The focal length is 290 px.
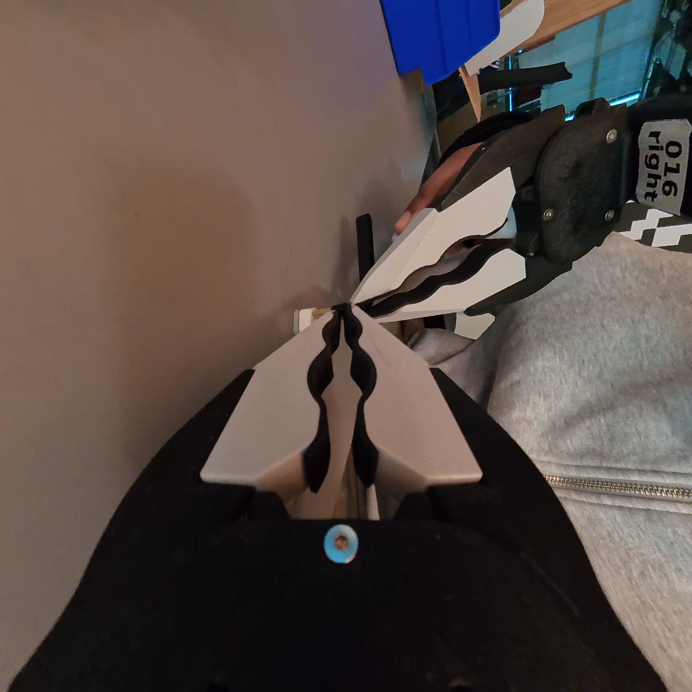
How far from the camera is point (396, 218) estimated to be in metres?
0.32

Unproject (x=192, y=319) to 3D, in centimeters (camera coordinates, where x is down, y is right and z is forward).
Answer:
(-1.0, -6.0, 11.4)

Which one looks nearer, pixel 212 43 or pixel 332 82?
pixel 212 43

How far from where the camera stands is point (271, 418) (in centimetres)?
7.9

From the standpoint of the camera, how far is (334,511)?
0.683ft

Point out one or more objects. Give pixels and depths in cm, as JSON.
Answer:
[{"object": "blue bin", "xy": [442, 34], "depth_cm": 29.1}, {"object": "grey zipped sweatshirt", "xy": [580, 412], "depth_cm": 23.4}]

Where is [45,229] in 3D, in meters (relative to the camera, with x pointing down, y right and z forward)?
(-0.031, -0.081, 0.078)

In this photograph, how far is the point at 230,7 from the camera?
0.13 meters

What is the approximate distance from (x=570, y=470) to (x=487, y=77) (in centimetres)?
237.8

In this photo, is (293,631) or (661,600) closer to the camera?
(293,631)

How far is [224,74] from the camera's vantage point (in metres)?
0.13

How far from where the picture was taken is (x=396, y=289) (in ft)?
0.52

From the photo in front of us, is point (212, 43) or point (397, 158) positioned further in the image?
point (397, 158)

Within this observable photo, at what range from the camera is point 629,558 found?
19.0cm

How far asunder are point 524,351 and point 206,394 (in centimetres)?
27.1

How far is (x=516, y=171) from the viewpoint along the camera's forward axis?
0.475 ft

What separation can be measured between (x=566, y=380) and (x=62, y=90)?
0.33 metres

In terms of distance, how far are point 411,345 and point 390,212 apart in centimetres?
15.1
